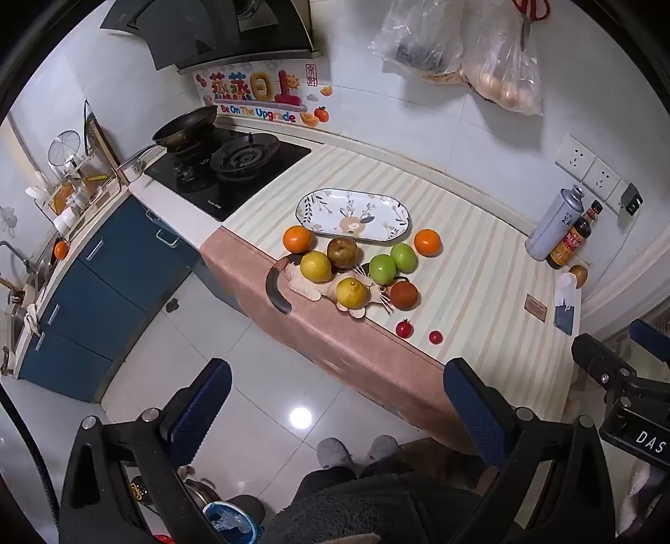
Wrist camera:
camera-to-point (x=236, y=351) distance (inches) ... 49.8
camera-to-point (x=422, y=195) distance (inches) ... 26.7
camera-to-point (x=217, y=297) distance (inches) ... 54.7
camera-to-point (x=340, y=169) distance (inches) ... 29.2
